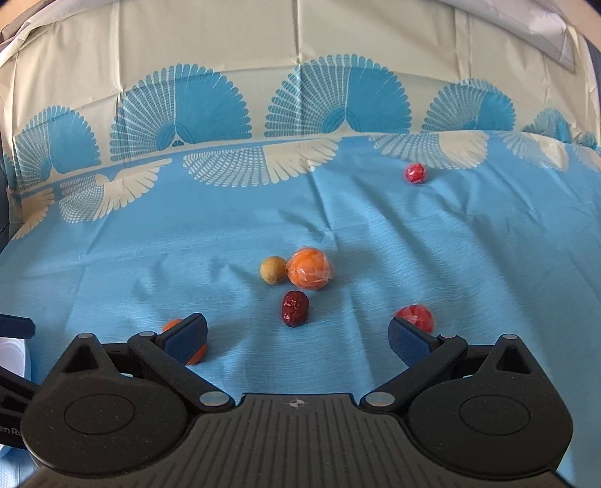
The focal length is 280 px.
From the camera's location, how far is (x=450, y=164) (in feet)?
1.265

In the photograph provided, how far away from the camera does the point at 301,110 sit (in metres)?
0.439

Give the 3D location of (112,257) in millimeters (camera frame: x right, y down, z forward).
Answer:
(-231, 7, 295)

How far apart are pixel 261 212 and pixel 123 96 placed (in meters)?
0.354

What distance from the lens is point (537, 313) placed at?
0.193 m

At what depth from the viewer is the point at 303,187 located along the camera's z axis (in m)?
0.357

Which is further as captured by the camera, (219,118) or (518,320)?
(219,118)

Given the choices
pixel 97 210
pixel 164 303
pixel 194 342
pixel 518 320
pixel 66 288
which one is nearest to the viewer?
pixel 194 342

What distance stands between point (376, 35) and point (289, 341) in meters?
0.493

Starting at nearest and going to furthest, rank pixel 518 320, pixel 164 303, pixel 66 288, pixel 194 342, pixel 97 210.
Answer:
pixel 194 342 < pixel 518 320 < pixel 164 303 < pixel 66 288 < pixel 97 210

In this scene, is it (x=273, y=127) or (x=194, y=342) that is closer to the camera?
(x=194, y=342)

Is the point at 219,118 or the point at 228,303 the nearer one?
the point at 228,303

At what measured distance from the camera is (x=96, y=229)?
33.9 centimetres

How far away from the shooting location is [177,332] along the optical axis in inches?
4.04

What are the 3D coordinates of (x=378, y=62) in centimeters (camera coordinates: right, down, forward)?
(13.8, -33.0, 39.6)

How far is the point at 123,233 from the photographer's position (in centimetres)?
32.5

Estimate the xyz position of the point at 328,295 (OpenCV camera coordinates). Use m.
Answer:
(0.025, 0.037, 0.238)

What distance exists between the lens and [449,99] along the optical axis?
0.434 m

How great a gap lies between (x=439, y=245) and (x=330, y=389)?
0.593 feet

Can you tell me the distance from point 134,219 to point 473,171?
0.512 meters

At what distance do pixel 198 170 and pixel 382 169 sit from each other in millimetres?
280

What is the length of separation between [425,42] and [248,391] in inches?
23.14

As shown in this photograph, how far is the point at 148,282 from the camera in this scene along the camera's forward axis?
0.261m
